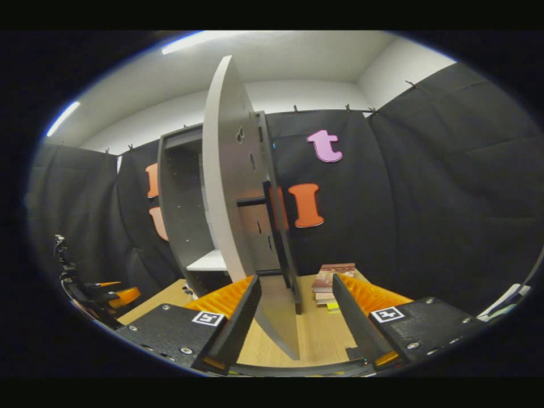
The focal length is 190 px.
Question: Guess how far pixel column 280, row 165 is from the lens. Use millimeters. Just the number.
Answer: 999

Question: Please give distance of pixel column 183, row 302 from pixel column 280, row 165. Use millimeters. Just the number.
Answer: 974

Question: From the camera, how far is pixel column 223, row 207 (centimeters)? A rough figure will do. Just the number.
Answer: 14

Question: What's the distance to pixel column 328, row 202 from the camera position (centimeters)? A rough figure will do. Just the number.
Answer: 97

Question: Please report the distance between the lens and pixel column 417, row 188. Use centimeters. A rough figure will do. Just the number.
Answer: 73

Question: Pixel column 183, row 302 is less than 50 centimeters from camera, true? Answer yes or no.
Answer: No

